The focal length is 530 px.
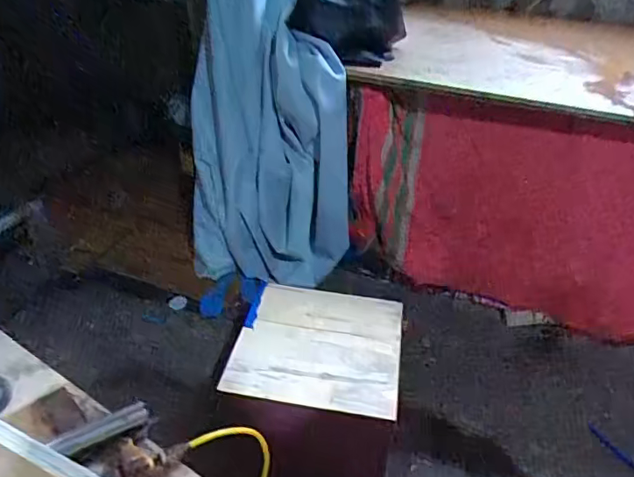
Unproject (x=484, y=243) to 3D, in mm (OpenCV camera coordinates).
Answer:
(645, 19, 2026)

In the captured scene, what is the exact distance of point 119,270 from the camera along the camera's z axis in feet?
7.250

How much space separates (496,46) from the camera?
202.5 cm

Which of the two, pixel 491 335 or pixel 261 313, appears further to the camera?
pixel 491 335

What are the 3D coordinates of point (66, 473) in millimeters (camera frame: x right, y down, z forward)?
(-186, 175, 391)

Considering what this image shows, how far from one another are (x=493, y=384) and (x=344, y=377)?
873 millimetres

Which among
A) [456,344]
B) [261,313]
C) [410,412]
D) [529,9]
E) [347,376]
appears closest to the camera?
[347,376]

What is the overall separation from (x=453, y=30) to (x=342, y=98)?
0.517m

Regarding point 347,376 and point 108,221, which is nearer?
point 347,376

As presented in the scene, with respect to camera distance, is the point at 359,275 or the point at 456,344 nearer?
the point at 456,344

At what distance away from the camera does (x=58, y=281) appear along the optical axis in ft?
7.267

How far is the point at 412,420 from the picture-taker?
1624 millimetres

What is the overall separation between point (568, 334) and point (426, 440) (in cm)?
74.1

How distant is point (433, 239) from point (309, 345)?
0.869m

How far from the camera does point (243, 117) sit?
2.013 meters

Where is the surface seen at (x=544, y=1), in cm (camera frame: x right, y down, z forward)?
(101.7, -106.0, 235.8)

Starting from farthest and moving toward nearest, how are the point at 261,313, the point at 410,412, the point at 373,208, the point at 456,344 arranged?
the point at 373,208, the point at 456,344, the point at 410,412, the point at 261,313

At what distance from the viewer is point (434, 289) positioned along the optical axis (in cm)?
203.7

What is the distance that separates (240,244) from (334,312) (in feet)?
2.609

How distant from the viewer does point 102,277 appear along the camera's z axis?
7.234ft

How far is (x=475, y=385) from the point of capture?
1.899m

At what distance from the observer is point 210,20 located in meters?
1.934

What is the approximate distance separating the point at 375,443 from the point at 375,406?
45.8 centimetres
